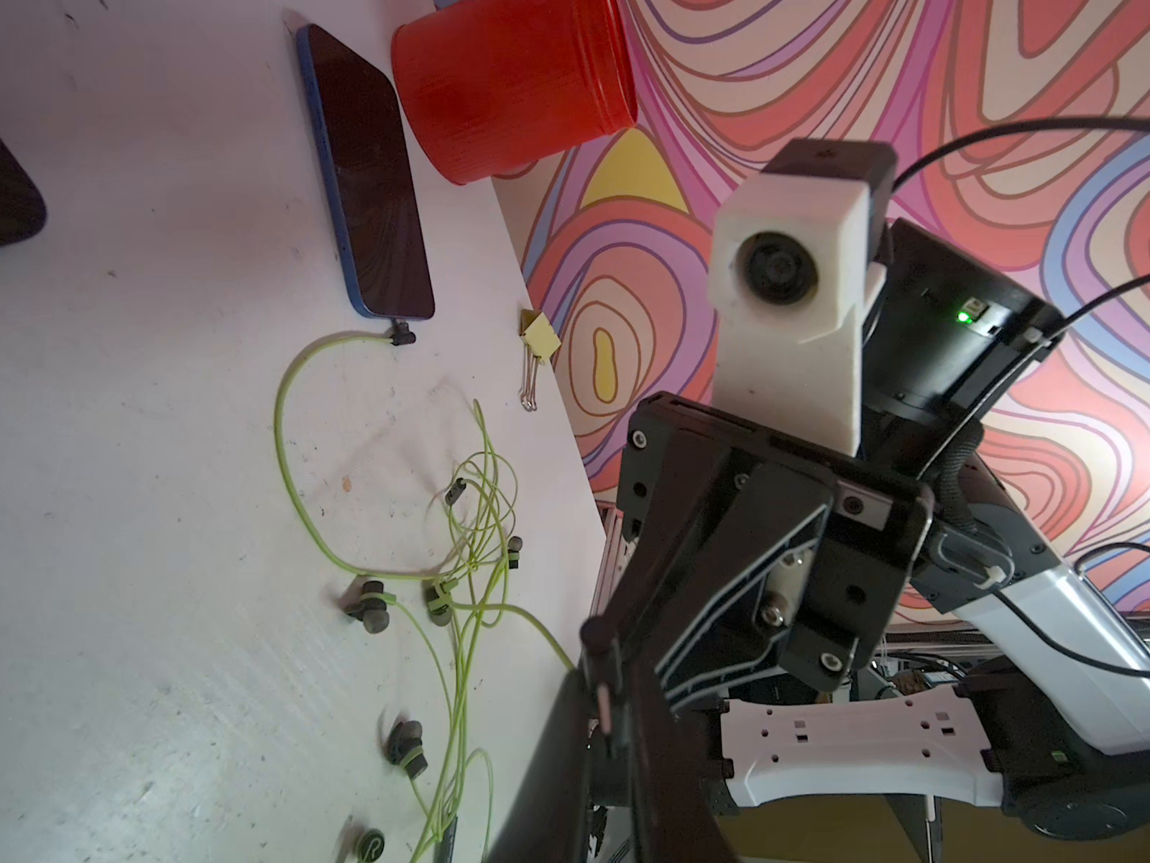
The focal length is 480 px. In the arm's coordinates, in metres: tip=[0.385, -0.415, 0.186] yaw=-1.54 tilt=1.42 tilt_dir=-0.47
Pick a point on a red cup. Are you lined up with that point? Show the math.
Red cup: at (510, 73)
Going straight down, the gripper lands at: (48, 720)
Gap right in the image ≈ 0.021 m
Gap up in the image ≈ 0.355 m
Image right, in the arm's axes = (cos(yaw), sin(yaw)) = (cos(-1.54), sin(-1.54)) = (0.031, -1.000)
Image up, in the arm's axes = (-sin(yaw), cos(yaw)) = (1.000, 0.031)
Move = gap right · image right + gap up · image up = 0.021 · (0.031, -1.000) + 0.355 · (1.000, 0.031) = (0.356, -0.010) m
New position = tip + move = (0.385, -0.415) + (0.356, -0.010) = (0.741, -0.425) m
Distance to move = √(0.356² + (-0.010)²) = 0.356 m
Lined up (within 0.02 m)? 0.356 ≥ 0.02, so no
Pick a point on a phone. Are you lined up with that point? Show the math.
Phone: at (352, 97)
Going straight down, the gripper lands at: (48, 720)
Gap right in the image ≈ -0.018 m, after correcting for the viewing angle (in raw pixels, the point is right of the landing spot)
Gap up in the image ≈ 0.294 m
Image right, in the arm's axes = (cos(yaw), sin(yaw)) = (cos(-1.54), sin(-1.54)) = (0.031, -1.000)
Image up, in the arm's axes = (-sin(yaw), cos(yaw)) = (1.000, 0.031)
Move = gap right · image right + gap up · image up = -0.018 · (0.031, -1.000) + 0.294 · (1.000, 0.031) = (0.293, 0.027) m
New position = tip + move = (0.385, -0.415) + (0.293, 0.027) = (0.678, -0.388) m
Distance to move = √(0.293² + 0.027²) = 0.294 m
Lined up (within 0.02 m)? 0.294 ≥ 0.02, so no
